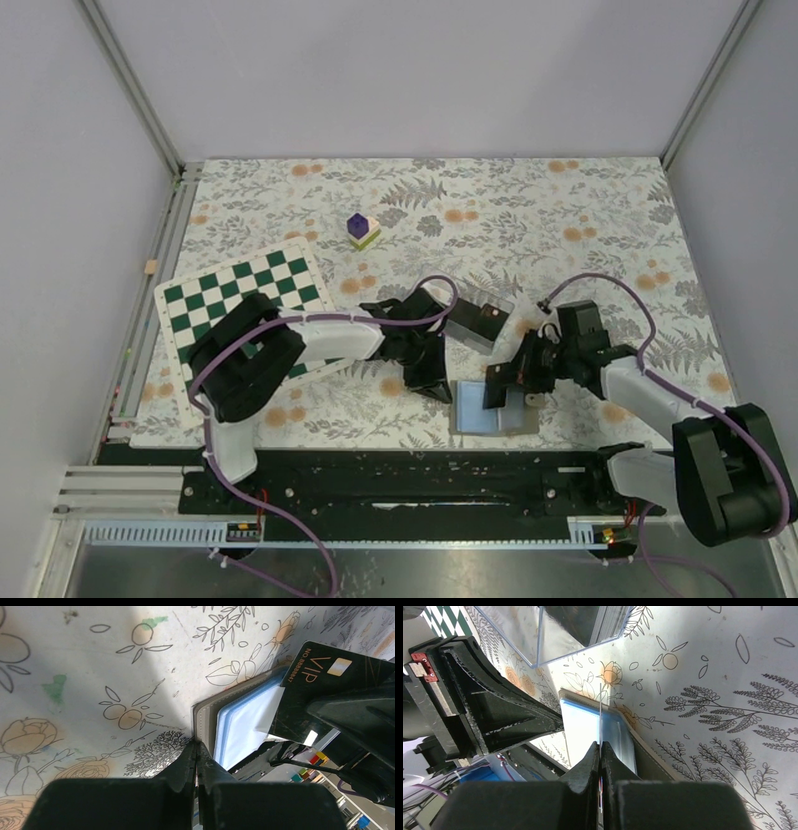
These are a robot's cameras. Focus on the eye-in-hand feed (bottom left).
**Question:** If I'm looking through this camera, how far away is the black credit card at column 326, row 676? Answer in a sentence.
**Answer:** It's about 129 mm away.

**Question:** For alignment with the black credit card at column 326, row 676, would you move the gripper left or right? Answer in a sentence.
**Answer:** For the black credit card at column 326, row 676, it's right.

**Question:** how far is the open card holder at column 205, row 715 away from the gripper tips
Tell me briefly.
**Answer:** 30 mm in a straight line.

